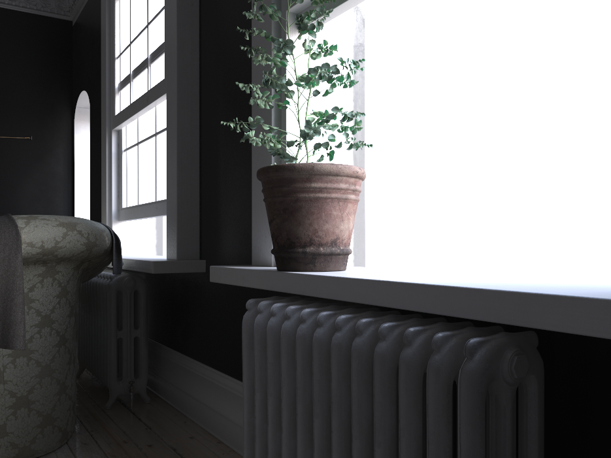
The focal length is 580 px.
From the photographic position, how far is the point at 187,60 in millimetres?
3284

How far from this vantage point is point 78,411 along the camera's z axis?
3449 mm

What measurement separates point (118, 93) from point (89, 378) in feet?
7.16

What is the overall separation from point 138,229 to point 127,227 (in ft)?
0.29

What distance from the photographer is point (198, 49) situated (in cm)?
332

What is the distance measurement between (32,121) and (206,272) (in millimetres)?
4276

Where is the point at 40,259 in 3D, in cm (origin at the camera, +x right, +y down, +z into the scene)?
(-117, 14, 258)

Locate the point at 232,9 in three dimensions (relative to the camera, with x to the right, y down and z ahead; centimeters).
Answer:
(-37, -110, 296)

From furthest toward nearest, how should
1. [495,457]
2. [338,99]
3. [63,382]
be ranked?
1. [63,382]
2. [338,99]
3. [495,457]

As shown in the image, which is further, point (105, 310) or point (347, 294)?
point (105, 310)

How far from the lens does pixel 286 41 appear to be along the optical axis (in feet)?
5.91

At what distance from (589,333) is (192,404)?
269cm

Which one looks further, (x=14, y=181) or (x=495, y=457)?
(x=14, y=181)

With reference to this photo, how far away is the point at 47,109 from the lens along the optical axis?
651cm

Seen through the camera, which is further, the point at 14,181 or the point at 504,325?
the point at 14,181

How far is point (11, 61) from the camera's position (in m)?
6.34

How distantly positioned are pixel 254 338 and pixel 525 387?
0.89 metres

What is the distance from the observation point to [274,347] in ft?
5.75

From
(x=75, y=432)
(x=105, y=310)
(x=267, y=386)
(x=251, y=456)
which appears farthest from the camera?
(x=105, y=310)

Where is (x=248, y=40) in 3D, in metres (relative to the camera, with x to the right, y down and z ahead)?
(-0.27, -0.90, 2.79)

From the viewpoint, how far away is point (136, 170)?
4308 millimetres

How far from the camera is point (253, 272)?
206 cm

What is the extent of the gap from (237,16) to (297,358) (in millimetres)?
1939
